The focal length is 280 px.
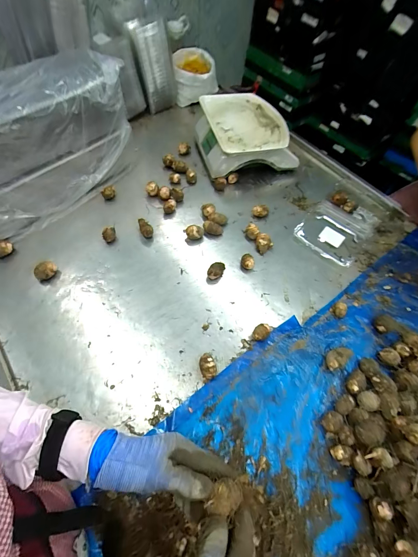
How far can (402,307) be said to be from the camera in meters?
0.679

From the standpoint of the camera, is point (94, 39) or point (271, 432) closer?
point (271, 432)

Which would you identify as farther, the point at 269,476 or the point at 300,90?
the point at 300,90

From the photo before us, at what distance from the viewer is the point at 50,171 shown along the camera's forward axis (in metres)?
0.672

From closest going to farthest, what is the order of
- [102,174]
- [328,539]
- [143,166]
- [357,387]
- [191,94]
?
[328,539]
[357,387]
[102,174]
[143,166]
[191,94]

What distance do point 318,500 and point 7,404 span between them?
508 mm

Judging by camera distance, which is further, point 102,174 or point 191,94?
point 191,94

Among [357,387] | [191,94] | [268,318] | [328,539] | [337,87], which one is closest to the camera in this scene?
[328,539]

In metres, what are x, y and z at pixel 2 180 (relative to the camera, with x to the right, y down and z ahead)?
(-0.444, -0.210, 0.600)

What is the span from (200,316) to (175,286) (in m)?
0.099

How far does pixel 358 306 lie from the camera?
0.678m

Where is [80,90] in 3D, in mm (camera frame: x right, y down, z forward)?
(-283, -417, 618)

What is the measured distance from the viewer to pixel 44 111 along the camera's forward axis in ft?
1.916

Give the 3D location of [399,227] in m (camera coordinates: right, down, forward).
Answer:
(0.548, -0.146, 0.804)

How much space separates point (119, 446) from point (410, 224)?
35.66 inches

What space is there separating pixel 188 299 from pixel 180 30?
100.1 cm

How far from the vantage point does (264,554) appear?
1.428 ft

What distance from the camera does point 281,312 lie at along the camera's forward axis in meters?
0.666

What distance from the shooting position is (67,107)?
24.02 inches

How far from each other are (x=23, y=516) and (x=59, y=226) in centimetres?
61.0

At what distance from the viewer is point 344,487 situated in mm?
492

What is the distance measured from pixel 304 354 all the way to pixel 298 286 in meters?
0.172

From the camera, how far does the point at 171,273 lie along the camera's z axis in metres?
0.696
